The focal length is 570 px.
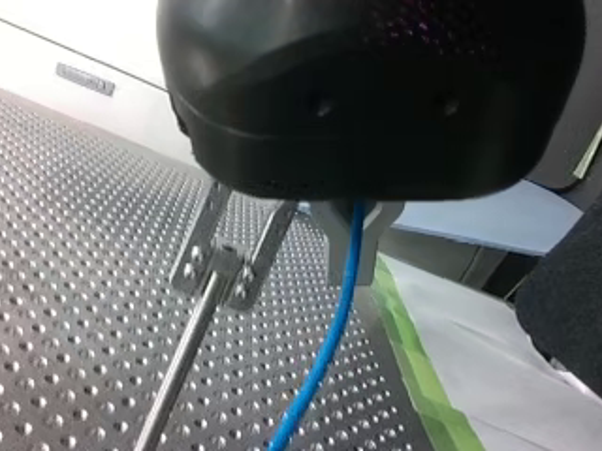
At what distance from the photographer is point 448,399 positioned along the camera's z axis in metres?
0.467

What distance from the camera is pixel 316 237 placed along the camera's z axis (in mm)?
764

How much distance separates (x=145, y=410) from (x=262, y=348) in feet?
0.415

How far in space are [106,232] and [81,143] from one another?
10.20 inches

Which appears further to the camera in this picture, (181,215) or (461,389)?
(181,215)

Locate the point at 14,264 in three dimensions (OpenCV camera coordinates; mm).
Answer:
(-189, 25, 379)

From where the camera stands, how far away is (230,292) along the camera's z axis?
206mm

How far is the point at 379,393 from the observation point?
1.395 ft

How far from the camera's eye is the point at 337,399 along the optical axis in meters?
0.394

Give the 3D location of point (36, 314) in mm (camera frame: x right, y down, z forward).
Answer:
(-155, 53, 337)

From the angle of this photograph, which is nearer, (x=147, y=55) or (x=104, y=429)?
(x=104, y=429)

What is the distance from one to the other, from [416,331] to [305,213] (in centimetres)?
32.7

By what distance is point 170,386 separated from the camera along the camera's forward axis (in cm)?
21.6

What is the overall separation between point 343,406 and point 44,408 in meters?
0.193

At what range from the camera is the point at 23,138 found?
626 mm

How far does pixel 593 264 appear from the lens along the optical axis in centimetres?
80.6

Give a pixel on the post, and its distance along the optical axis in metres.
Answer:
[175, 367], 0.214 metres
